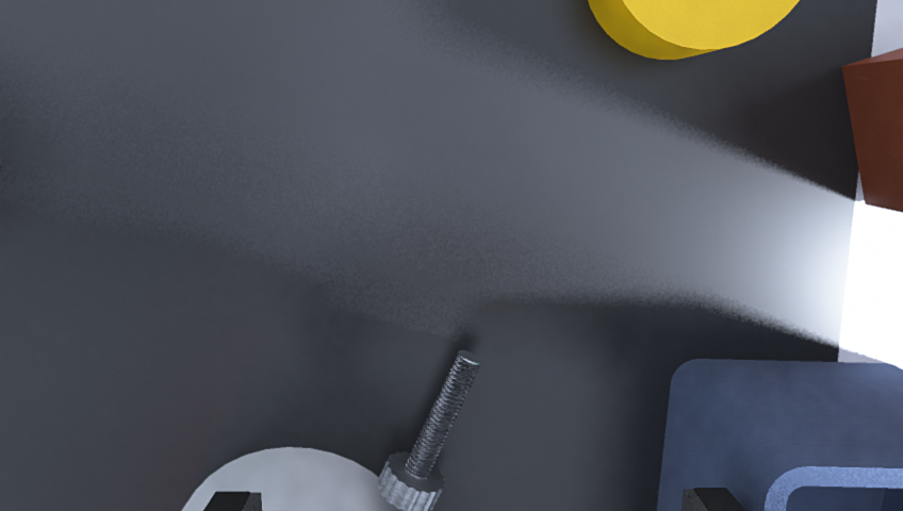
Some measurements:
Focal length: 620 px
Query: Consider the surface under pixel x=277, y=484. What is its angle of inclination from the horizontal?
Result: around 90°
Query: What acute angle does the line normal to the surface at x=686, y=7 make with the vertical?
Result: around 0°
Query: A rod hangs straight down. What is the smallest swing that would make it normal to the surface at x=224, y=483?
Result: around 90°
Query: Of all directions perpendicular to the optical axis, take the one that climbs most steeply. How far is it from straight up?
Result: around 77°
